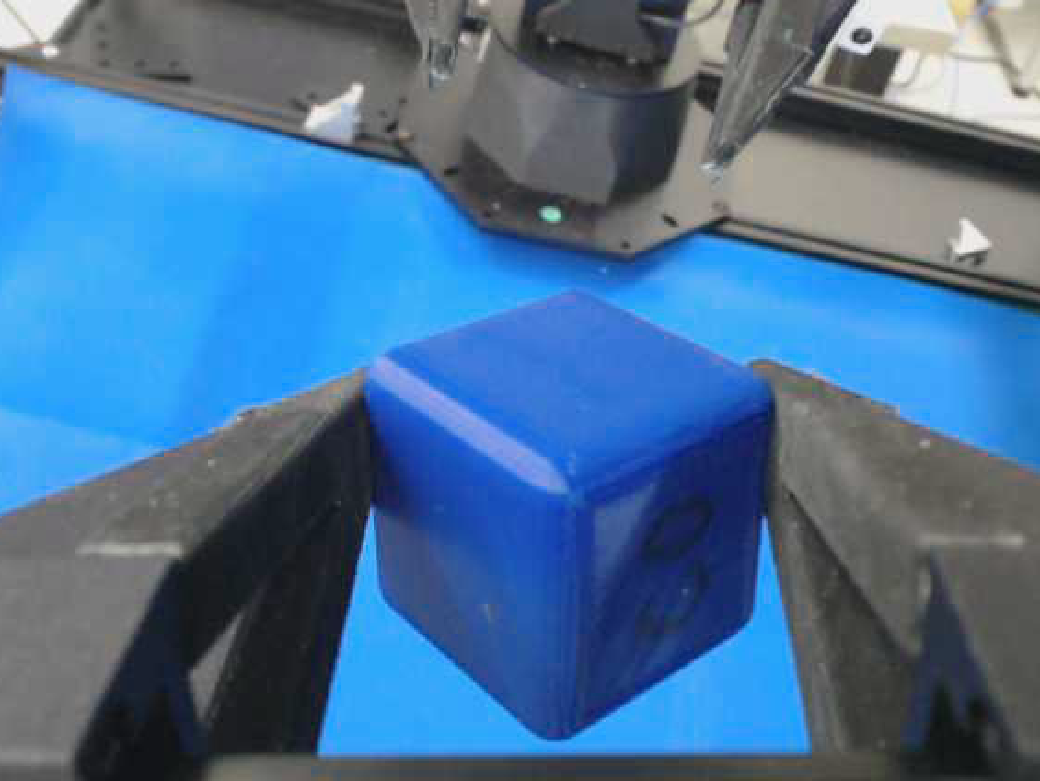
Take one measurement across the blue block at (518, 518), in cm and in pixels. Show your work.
True size: about 4.6 cm
Endpoints: (378, 529), (760, 501)
Apparent size = sqrt((760 - 378)^2 + (529 - 501)^2) = 383 px
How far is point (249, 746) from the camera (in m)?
0.115
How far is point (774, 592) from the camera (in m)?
0.548
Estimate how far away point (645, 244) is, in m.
0.669
